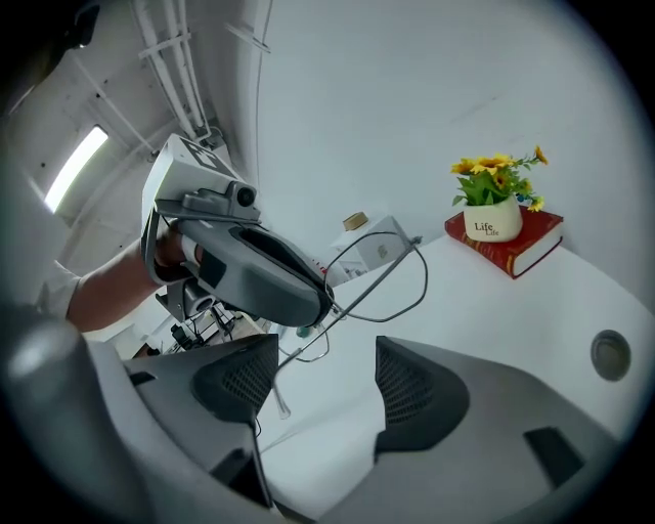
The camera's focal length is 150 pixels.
In this photo, of point (366,167) and point (258,304), the more distant one is point (366,167).
Checking point (302,296) against point (377,132), the farther from the camera turns out to be point (377,132).
Point (363,232) and point (341,359) sit about 0.57 m from each other.
The distance between the camera and point (411,290) comes out to 0.35 m.
In this image, the depth of point (363,232) is roughly 0.72 m.
The z-distance from the camera to point (341,359) is 0.30 m.
The distance from point (302,296) to point (377,132) is 0.74 m.
The actual distance between point (258,304) and point (366,167) is close to 0.82 m.
